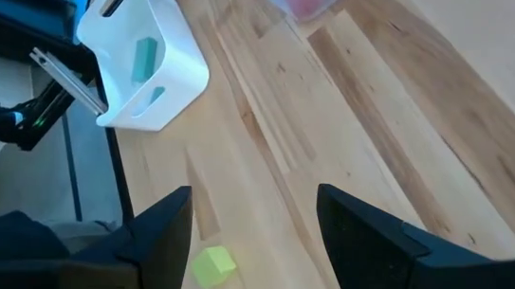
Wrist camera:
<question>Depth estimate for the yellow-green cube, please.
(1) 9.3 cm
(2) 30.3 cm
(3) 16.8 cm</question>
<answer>2</answer>
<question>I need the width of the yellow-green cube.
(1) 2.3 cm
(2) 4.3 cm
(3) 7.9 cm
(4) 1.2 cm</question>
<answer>2</answer>
